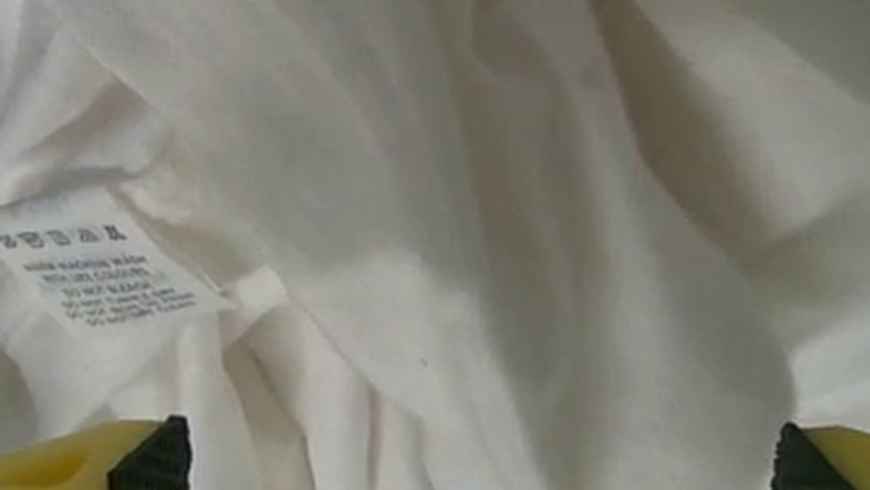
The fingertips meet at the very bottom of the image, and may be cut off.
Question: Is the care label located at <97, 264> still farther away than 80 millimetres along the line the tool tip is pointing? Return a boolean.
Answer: false

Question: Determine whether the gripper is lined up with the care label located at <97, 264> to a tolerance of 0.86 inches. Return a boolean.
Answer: false

